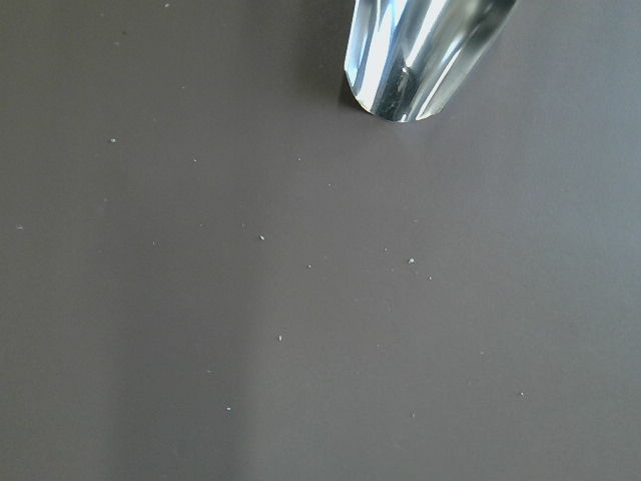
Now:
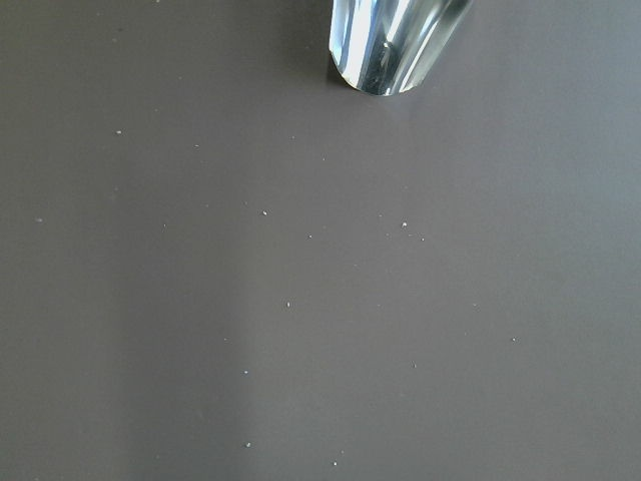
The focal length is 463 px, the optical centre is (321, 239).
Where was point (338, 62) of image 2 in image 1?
[352, 83]
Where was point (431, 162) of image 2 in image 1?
[444, 196]
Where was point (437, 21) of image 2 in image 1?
[460, 49]
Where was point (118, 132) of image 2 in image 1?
[113, 140]
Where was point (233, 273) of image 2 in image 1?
[224, 299]
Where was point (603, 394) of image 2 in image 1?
[614, 460]
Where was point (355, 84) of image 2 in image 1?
[368, 108]
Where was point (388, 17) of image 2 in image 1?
[408, 41]
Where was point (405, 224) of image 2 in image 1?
[412, 261]
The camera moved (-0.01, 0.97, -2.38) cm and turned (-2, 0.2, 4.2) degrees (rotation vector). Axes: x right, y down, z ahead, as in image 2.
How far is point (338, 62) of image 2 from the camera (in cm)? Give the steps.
Match in image 1: (352, 83)
Lens distortion: small
Without the rotation = (352, 83) rotated by (2, -0.2, -4.2) degrees = (339, 63)
Disparity in x = 339 - 338 = 1 px, too small to triangulate
Depth ≈ 31.5 cm
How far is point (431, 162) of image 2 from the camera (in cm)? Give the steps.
Match in image 1: (444, 196)
Lens distortion: small
Without the rotation = (444, 196) rotated by (2, -0.2, -4.2) degrees = (439, 171)
Disparity in y = 171 - 162 = 9 px, too small to triangulate
Depth ≈ 33.7 cm
